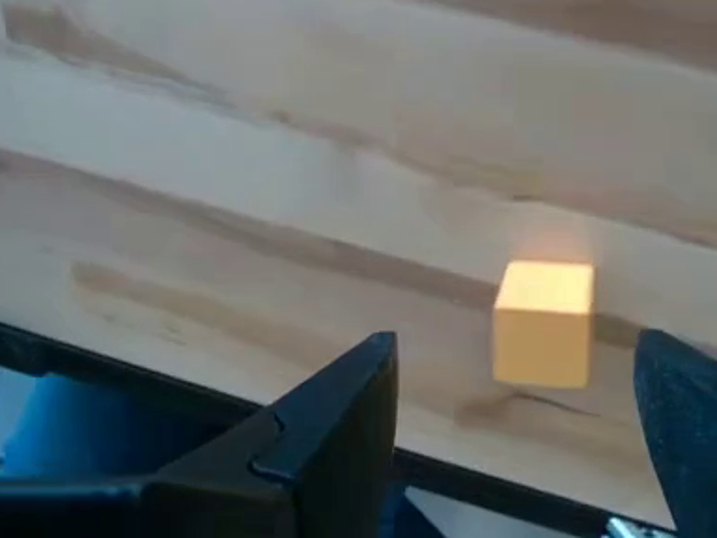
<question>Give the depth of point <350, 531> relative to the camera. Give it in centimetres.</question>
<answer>About 7.9 cm</answer>
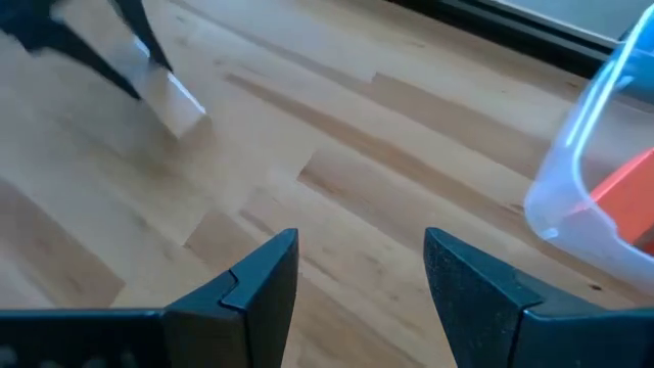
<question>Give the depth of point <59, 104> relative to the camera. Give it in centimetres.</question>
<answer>About 31.4 cm</answer>
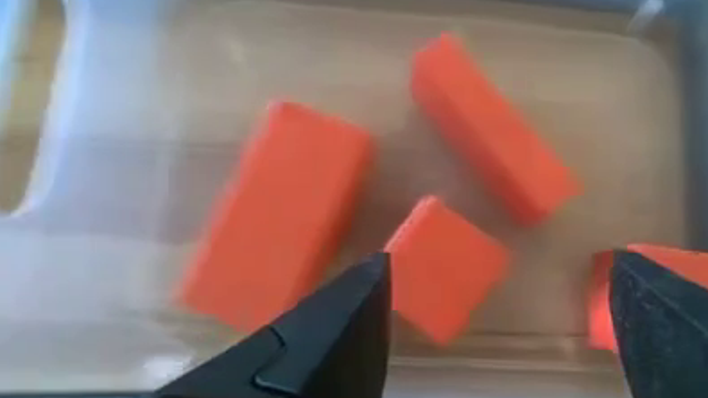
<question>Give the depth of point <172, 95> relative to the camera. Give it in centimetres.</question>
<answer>About 21.0 cm</answer>
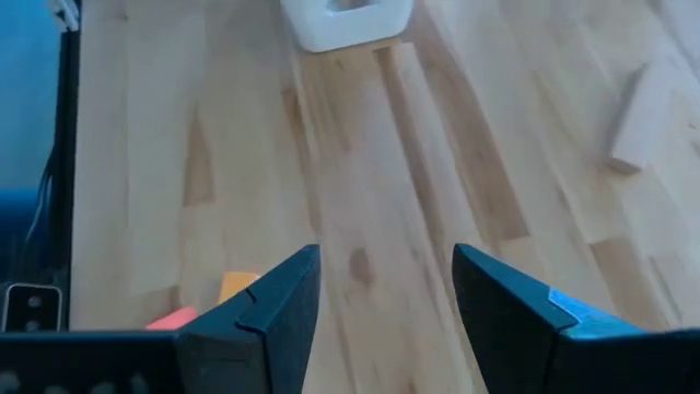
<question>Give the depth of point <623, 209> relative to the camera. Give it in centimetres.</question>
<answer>About 31.6 cm</answer>
